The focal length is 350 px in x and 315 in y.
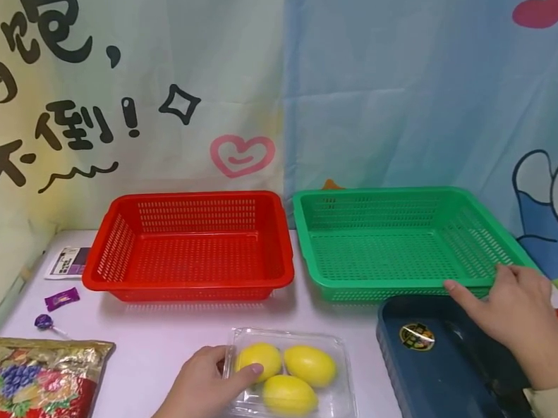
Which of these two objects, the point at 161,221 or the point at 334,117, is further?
the point at 161,221

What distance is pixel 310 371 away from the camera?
1.614 feet

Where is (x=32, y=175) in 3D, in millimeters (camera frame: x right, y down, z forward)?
(-444, -69, 571)

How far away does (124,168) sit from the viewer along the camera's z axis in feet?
2.09

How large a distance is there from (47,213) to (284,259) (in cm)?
50.1

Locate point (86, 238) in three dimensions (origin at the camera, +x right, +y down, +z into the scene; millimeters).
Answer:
(-425, 71, 713)

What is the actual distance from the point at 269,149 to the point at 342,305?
1.124 feet

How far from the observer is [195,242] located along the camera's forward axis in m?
0.73

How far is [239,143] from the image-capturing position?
2.092 ft

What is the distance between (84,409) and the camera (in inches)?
16.82

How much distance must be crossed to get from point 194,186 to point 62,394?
46.3 centimetres

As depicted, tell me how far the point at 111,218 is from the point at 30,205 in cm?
15.7

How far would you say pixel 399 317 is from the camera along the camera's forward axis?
0.62 m

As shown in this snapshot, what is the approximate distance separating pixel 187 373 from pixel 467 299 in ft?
1.28

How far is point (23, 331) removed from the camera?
0.52m

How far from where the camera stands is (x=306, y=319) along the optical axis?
617 mm

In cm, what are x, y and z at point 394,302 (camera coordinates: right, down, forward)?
(19.9, 18.4, 64.6)

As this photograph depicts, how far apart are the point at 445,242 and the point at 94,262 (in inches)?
26.41

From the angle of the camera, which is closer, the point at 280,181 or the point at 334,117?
the point at 334,117

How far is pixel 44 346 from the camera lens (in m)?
0.48
